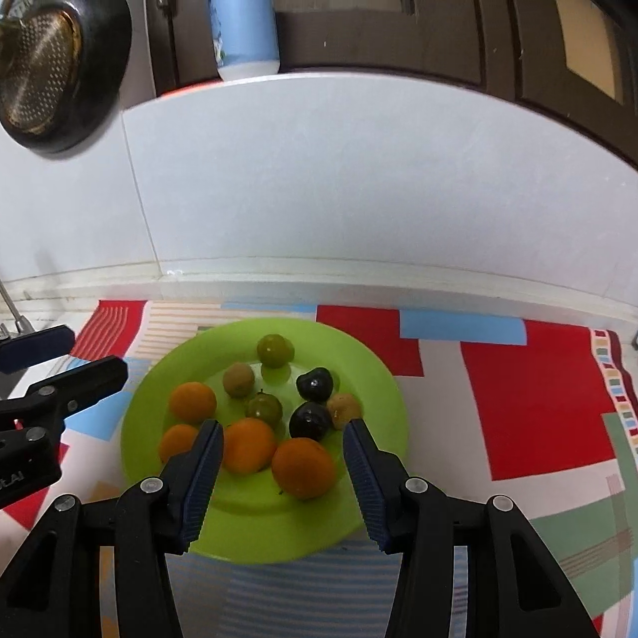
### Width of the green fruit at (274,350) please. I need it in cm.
about 3.1cm

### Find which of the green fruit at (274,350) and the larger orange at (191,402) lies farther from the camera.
the green fruit

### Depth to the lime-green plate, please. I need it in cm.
about 17.0cm

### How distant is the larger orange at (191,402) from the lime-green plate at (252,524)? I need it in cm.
about 10.1cm

